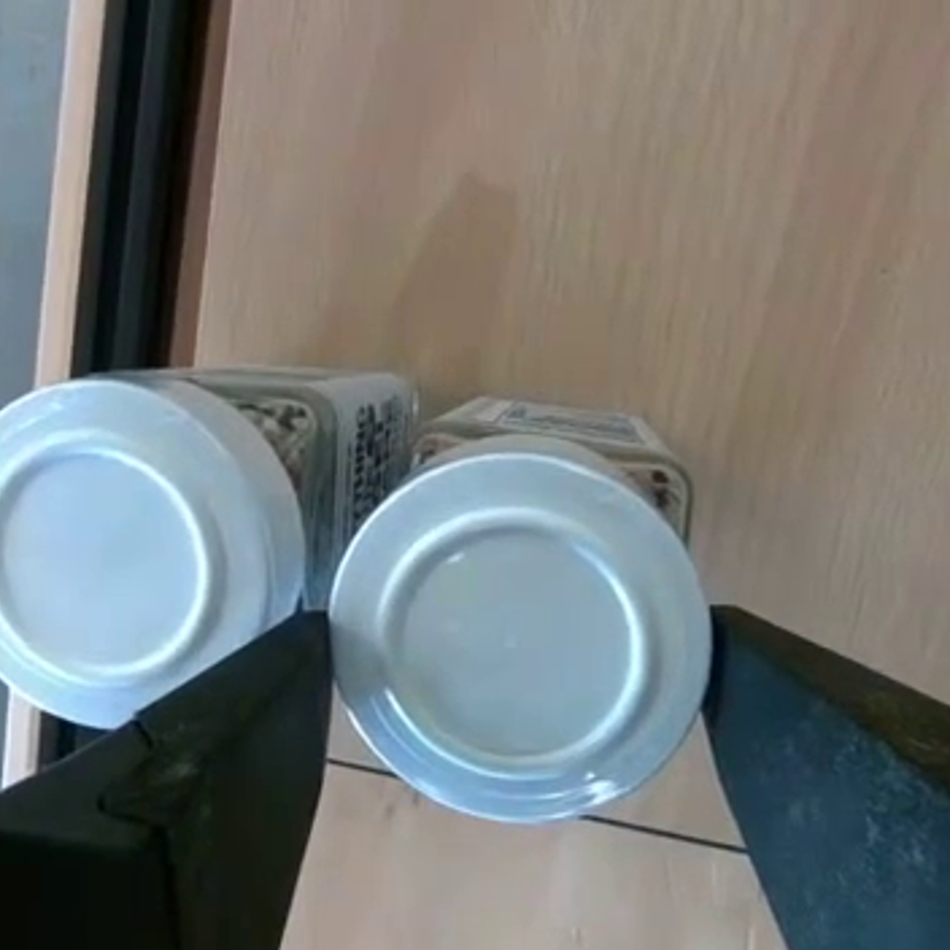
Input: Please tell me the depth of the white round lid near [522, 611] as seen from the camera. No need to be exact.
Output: 0.10 meters
